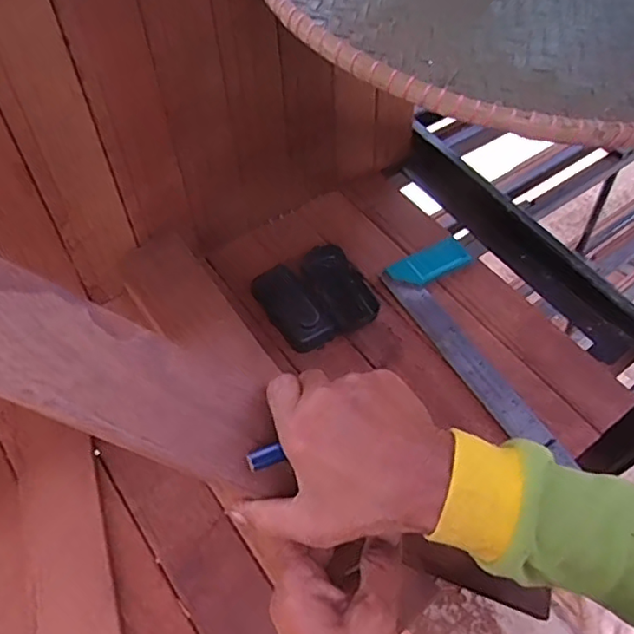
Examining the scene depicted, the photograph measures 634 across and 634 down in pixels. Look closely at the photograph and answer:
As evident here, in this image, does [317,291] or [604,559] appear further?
[317,291]

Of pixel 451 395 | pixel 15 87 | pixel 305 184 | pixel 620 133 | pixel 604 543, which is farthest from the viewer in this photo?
pixel 305 184

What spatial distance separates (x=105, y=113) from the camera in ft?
1.685

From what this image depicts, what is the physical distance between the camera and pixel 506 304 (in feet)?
2.165

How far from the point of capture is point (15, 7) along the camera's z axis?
0.423 metres

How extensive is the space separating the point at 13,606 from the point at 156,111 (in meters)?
0.435

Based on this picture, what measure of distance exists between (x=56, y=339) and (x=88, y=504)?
25.2 cm

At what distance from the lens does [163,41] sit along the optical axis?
505 mm

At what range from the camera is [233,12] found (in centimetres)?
52.4

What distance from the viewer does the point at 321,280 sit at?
651 mm

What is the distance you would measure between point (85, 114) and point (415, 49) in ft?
0.965

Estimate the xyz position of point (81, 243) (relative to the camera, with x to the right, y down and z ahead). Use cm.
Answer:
(-23.4, -7.4, 58.2)

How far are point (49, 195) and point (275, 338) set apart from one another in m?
0.258

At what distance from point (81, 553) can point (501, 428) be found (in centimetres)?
39.2

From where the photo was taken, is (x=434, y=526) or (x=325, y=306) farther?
(x=325, y=306)

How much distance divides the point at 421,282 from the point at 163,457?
0.414 m

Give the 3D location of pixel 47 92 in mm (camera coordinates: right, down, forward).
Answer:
(-220, -184, 474)

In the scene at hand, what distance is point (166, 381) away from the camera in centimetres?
33.8

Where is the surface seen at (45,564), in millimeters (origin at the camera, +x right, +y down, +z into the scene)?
(-220, 200, 482)

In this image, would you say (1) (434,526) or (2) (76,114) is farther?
(2) (76,114)

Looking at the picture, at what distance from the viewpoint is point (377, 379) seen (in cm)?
33.4

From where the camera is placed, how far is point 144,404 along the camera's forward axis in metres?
0.329

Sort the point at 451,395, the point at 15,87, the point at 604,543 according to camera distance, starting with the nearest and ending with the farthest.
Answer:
the point at 604,543, the point at 15,87, the point at 451,395
